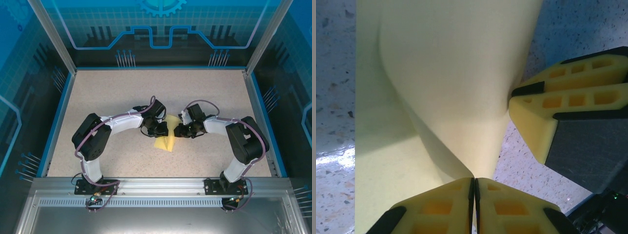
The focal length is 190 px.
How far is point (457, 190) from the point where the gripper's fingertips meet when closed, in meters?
0.02

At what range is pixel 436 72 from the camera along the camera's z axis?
103 mm

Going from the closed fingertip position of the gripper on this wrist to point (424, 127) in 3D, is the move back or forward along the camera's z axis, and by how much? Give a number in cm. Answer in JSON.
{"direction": "forward", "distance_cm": 1.8}

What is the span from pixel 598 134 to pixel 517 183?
0.12 meters

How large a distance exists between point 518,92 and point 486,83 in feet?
0.07

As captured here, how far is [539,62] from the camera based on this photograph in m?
0.14

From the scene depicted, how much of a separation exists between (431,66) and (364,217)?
100 mm

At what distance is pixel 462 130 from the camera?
12.6 centimetres

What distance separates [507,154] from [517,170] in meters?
0.03

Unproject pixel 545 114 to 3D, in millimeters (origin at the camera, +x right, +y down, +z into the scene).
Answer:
(36, -1, 93)

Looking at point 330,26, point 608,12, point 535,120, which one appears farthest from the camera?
point 608,12

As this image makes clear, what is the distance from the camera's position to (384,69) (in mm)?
89

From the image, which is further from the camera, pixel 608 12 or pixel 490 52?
pixel 608 12

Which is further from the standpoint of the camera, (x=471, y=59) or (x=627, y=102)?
(x=471, y=59)

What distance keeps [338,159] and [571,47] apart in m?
0.17

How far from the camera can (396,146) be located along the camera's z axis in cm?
10.8

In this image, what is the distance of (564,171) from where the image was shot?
0.340 feet

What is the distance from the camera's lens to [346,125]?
3.56 inches

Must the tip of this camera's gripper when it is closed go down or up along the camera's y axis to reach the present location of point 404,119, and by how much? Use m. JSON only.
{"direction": "up", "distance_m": 0.033}

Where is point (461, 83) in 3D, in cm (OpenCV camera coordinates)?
(-0.6, -2.0, 11.3)

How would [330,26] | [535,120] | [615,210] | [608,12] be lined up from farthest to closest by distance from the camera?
[615,210] > [608,12] > [535,120] > [330,26]

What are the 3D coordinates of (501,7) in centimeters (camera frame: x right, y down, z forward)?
(1.6, -6.2, 10.7)

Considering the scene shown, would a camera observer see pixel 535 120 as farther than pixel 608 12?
No

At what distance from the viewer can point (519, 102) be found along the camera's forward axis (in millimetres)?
111

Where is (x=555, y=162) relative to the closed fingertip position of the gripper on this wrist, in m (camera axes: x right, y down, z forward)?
(0.044, -0.010, 0.009)

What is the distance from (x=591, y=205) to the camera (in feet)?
1.03
